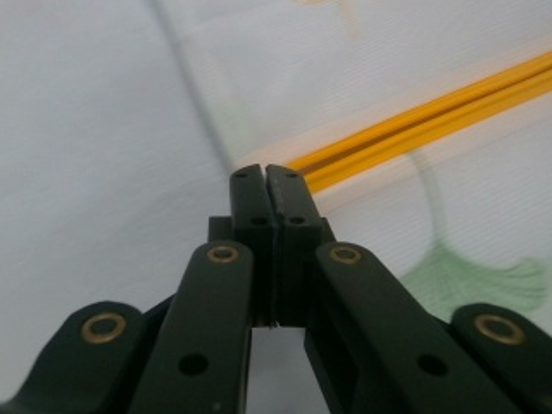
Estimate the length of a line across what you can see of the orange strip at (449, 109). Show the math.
Real size ~ 1.5 cm
Endpoints: (444, 96), (459, 131)
Size in the image = sqrt((459 - 444)**2 + (131 - 96)**2) = 38 px
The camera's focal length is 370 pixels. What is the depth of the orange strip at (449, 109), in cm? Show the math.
Depth = focal length * real size / size in the image = 370 * 1.5 / 38 = 14.6 cm
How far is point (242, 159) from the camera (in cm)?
14.2
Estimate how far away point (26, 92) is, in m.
0.141
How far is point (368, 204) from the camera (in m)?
0.132
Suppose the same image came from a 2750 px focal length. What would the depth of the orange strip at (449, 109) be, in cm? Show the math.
Depth = focal length * real size / size in the image = 2750 * 1.5 / 38 = 108.6 cm
